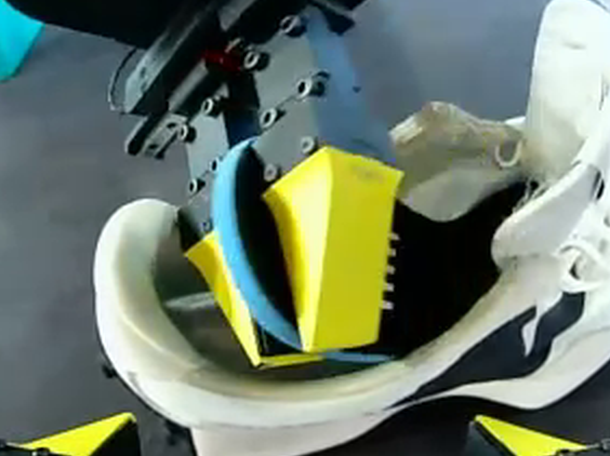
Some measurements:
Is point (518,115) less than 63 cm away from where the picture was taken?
yes
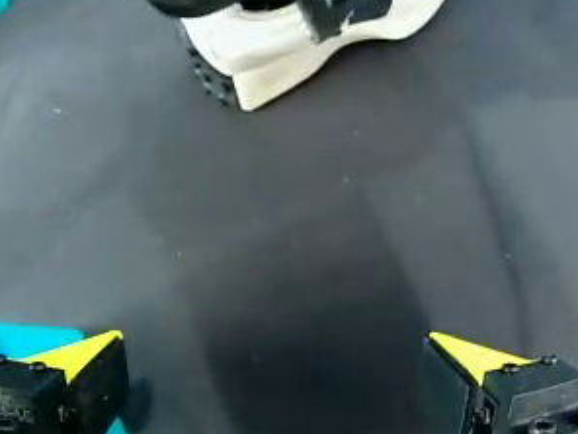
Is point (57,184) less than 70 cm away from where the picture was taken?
yes
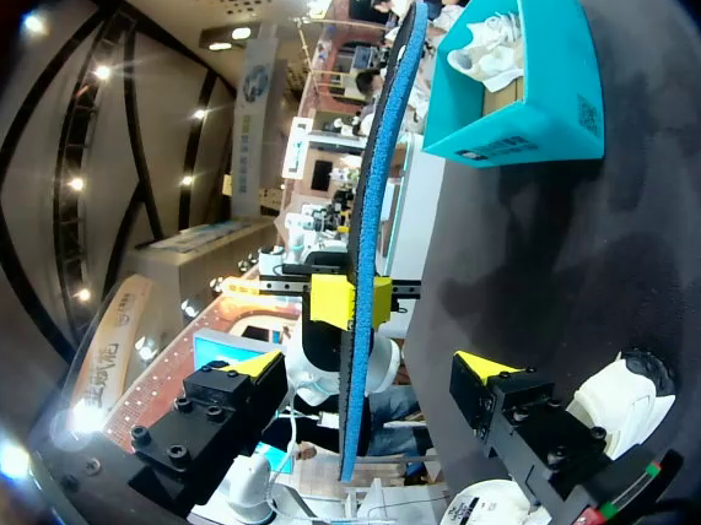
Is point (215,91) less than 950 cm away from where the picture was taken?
yes
